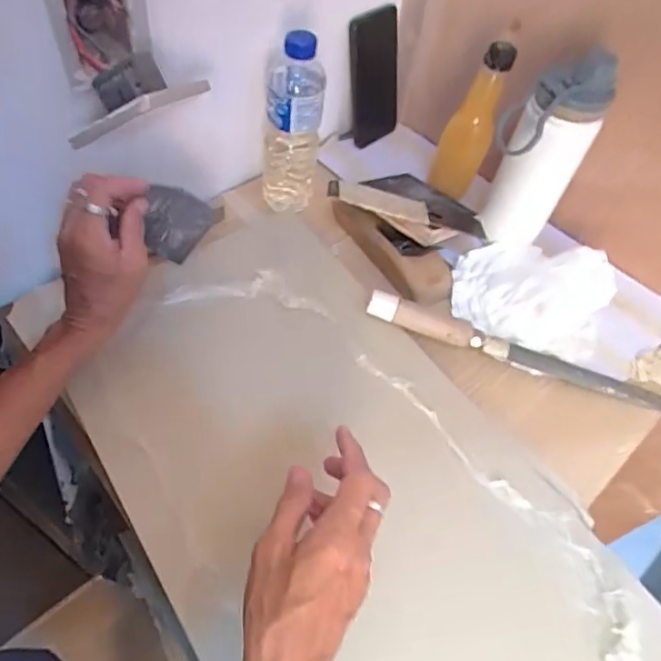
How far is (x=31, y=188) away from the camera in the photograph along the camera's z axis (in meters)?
0.559

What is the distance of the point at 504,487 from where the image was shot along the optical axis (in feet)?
1.632

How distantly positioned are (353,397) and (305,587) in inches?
9.55

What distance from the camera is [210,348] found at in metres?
0.569

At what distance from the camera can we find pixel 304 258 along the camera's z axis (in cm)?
62.9

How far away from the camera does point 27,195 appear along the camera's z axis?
56.5 cm

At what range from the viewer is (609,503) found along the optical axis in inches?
37.46

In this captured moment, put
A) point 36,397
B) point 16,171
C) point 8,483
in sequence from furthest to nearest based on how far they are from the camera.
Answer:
point 8,483 > point 16,171 > point 36,397

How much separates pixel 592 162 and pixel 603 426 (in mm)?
320

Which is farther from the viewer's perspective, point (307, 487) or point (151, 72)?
point (151, 72)

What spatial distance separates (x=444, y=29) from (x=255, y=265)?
0.431 m

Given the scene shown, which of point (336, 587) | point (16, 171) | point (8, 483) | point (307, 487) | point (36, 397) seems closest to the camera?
point (336, 587)

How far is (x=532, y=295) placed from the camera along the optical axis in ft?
2.060

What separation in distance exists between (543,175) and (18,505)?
0.851 m

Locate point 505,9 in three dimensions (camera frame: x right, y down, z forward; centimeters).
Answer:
(22.5, -41.3, 71.9)

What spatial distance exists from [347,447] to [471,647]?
0.666 feet

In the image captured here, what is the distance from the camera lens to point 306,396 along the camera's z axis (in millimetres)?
562

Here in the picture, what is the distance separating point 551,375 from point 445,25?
1.576ft

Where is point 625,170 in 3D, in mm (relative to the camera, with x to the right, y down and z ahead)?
(338, -184, 658)

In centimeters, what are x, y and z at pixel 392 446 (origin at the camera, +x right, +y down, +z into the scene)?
(5.7, 10.9, 53.8)

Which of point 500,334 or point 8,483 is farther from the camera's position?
point 8,483

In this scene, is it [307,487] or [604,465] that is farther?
[604,465]

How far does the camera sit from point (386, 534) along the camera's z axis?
522mm
